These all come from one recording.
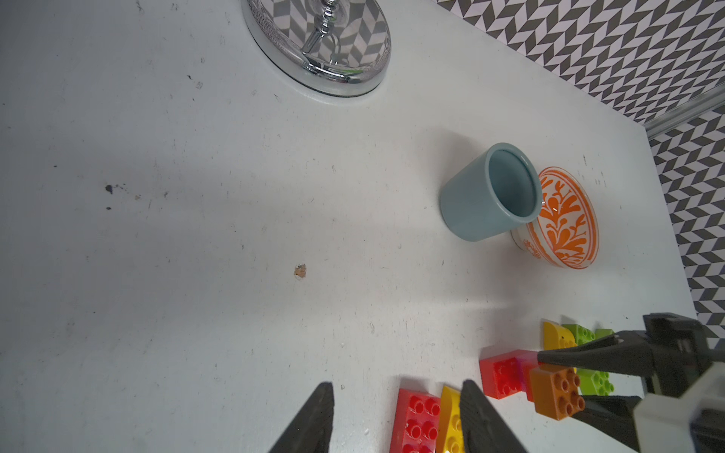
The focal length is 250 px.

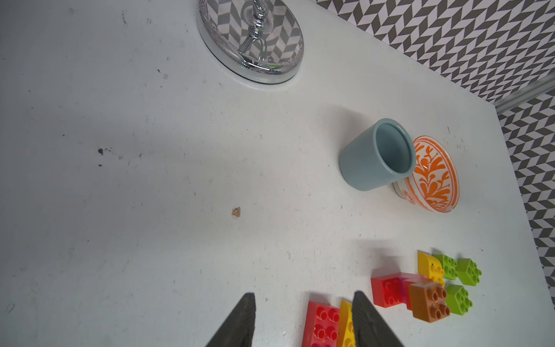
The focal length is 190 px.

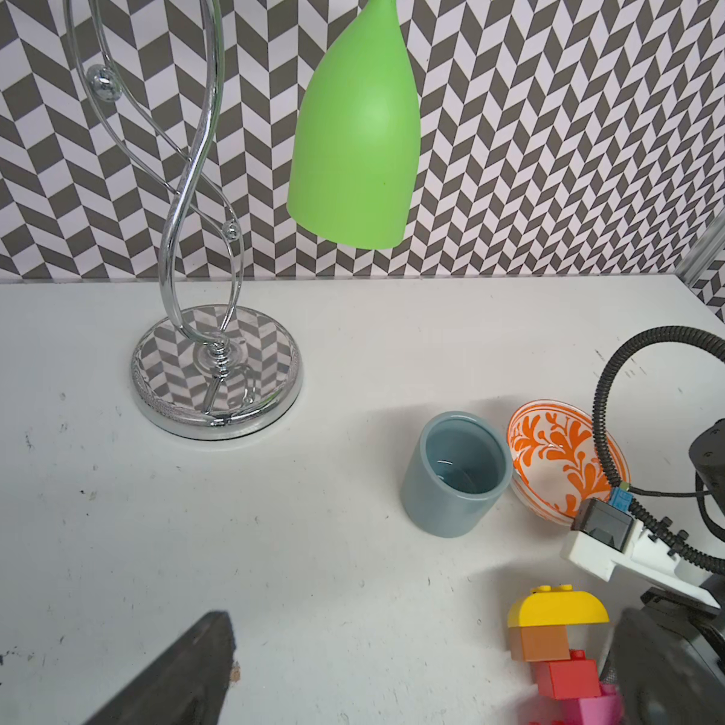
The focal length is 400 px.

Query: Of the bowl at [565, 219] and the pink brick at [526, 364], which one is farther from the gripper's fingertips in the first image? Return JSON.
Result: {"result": "bowl"}
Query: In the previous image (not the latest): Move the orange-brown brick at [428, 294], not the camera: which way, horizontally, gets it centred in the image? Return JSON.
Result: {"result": "left"}
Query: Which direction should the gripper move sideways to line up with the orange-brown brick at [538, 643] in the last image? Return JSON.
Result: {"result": "right"}
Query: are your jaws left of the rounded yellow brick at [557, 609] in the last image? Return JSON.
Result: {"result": true}
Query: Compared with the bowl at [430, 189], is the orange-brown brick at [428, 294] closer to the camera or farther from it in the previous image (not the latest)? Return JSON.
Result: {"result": "closer"}
